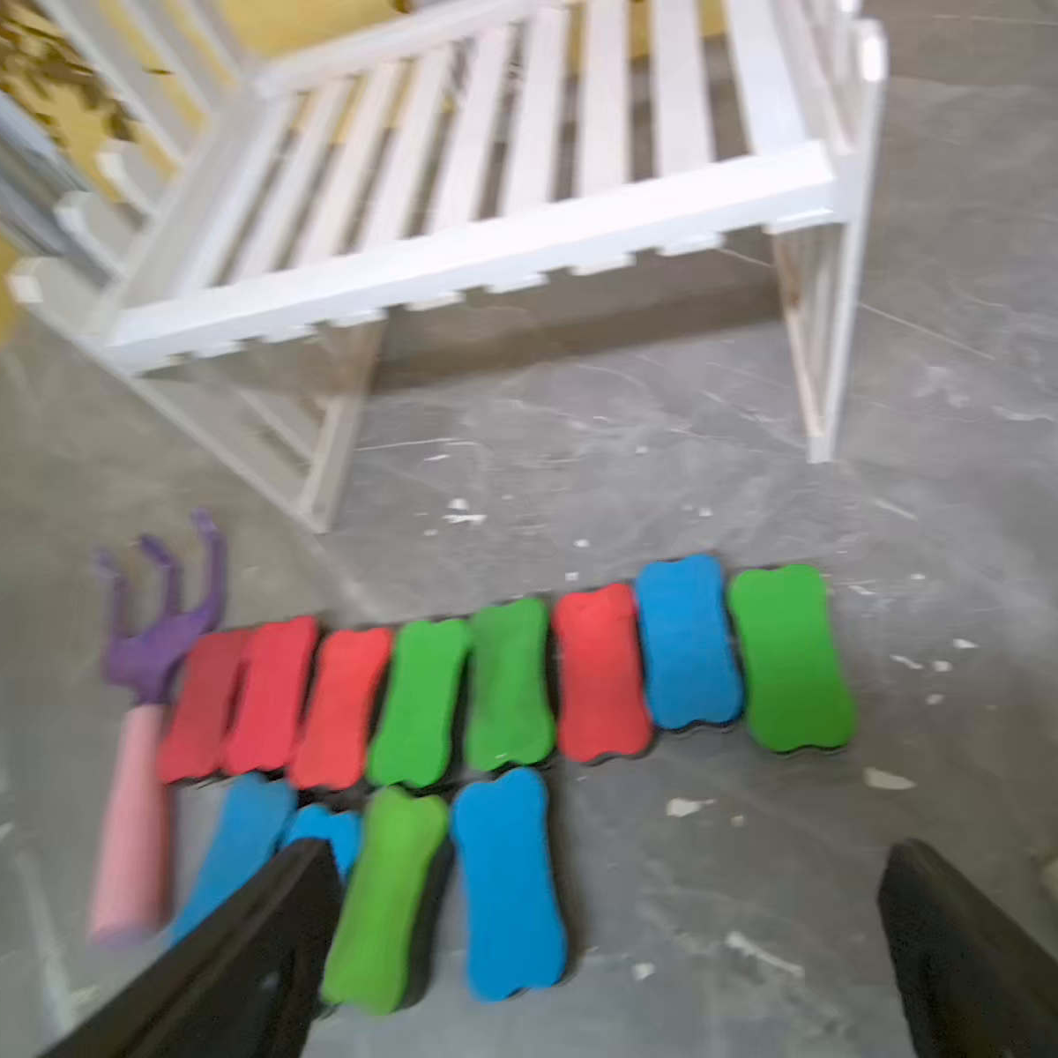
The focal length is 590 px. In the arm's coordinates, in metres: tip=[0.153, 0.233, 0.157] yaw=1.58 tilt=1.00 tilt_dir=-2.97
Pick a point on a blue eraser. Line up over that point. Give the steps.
Blue eraser: at (500, 817)
Going straight down, the gripper lands at: (701, 886)
Error right in the image ≈ -0.076 m
Error up in the image ≈ 0.021 m
Image right, in the arm's axes = (cos(yaw), sin(yaw)) = (cos(1.58), sin(1.58)) = (-0.009, 1.000)
Image up, in the arm's axes = (-sin(yaw), cos(yaw)) = (-1.000, -0.009)
Move = error right × image right + error up × image up = -0.076 × (-0.009, 1.000) + 0.021 × (-1.000, -0.009) = (-0.020, -0.076) m
Target = tip + move = (0.153, 0.233) + (-0.020, -0.076) = (0.133, 0.157) m
Distance to move = √((-0.020)² + (-0.076)²) = 0.079 m
Already lined up (within 0.02 m)? 0.079 ≥ 0.02, so no
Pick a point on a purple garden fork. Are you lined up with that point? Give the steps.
Purple garden fork: at (141, 659)
Going straight down, the gripper lands at: (701, 886)
Error right in the image ≈ -0.304 m
Error up in the image ≈ 0.102 m
Image right, in the arm's axes = (cos(yaw), sin(yaw)) = (cos(1.58), sin(1.58)) = (-0.009, 1.000)
Image up, in the arm's axes = (-sin(yaw), cos(yaw)) = (-1.000, -0.009)
Move = error right × image right + error up × image up = -0.304 × (-0.009, 1.000) + 0.102 × (-1.000, -0.009) = (-0.099, -0.305) m
Target = tip + move = (0.153, 0.233) + (-0.099, -0.305) = (0.054, -0.072) m
Distance to move = √((-0.099)² + (-0.305)²) = 0.321 m
Lined up (within 0.02 m)? 0.321 ≥ 0.02, so no
